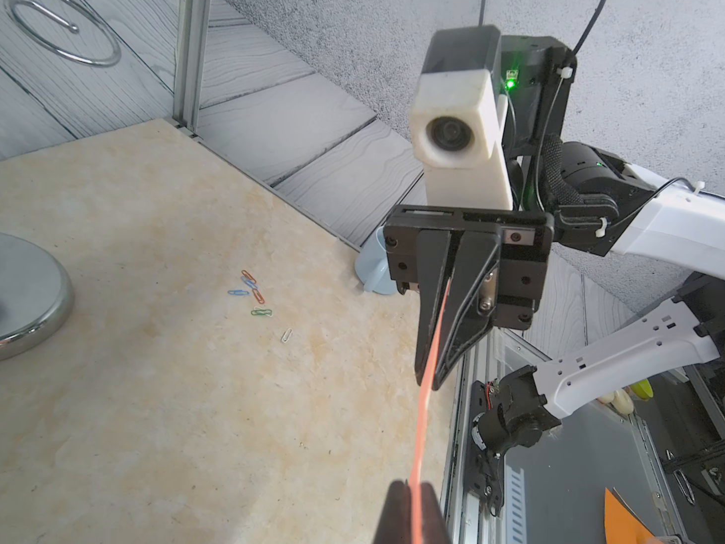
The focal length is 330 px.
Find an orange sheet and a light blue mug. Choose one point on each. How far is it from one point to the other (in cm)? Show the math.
Orange sheet: at (626, 533), depth ≈ 60.9 cm
Light blue mug: at (371, 266), depth ≈ 61.0 cm
Offset across the image ≈ 65.1 cm
Depth offset = 61.0 - 60.9 = 0.1 cm
Distance = √(offset across the image² + depth offset²) = √(65.1² + 0.1²) = 65.1 cm
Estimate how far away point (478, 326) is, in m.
0.204
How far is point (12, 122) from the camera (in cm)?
42.8
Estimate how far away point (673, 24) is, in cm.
47.2
